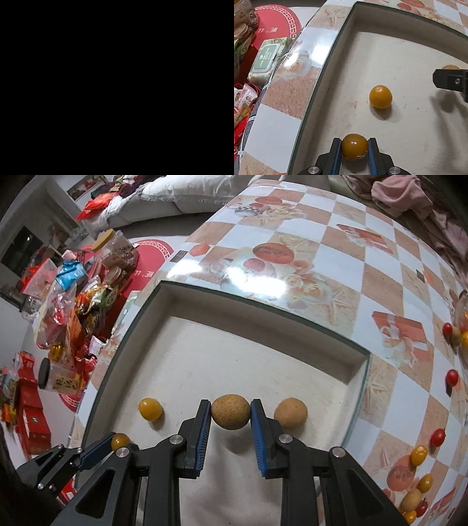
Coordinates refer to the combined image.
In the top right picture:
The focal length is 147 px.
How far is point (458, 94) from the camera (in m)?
0.152
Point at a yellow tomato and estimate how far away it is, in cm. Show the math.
Position in the image: (355, 146)
Edges: (354, 133), (354, 159)
Size in pixels = 159 - 133 = 26 px
True size: about 2.1 cm
Depth = focal length * true size / size in pixels = 147 * 2.1 / 26 = 11.9 cm
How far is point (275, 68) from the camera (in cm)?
17.1
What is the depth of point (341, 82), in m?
0.155
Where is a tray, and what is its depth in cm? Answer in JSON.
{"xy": [401, 56], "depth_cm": 16.8}
